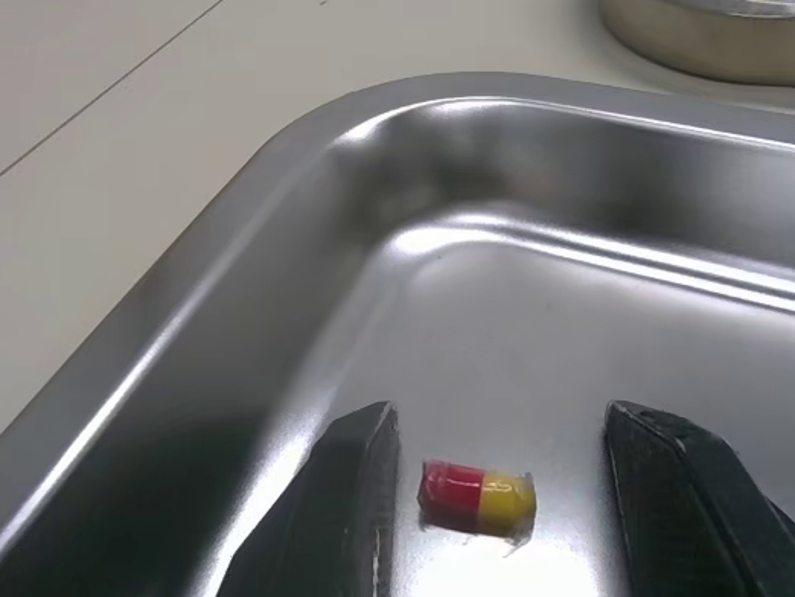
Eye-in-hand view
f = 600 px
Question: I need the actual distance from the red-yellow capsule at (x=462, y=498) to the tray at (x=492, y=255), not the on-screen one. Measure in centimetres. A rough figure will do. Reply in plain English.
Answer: The Euclidean distance from the red-yellow capsule at (x=462, y=498) to the tray at (x=492, y=255) measures 6 centimetres.

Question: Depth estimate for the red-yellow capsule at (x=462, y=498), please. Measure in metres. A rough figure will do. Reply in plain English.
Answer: Relative to the camera, the red-yellow capsule at (x=462, y=498) sits at a depth of 0.09 metres.

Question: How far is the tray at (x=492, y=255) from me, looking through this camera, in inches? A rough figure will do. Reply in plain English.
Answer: From the lens, the tray at (x=492, y=255) is about 5 inches away.

